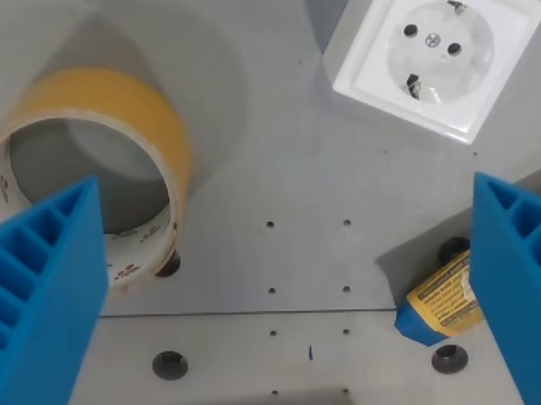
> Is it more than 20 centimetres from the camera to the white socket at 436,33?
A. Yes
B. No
A.
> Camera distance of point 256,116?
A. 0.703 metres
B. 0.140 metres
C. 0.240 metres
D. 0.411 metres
D.
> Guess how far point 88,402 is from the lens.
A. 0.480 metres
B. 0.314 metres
A.
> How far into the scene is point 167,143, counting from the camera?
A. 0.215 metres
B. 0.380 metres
B.
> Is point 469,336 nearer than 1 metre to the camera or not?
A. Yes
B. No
A.
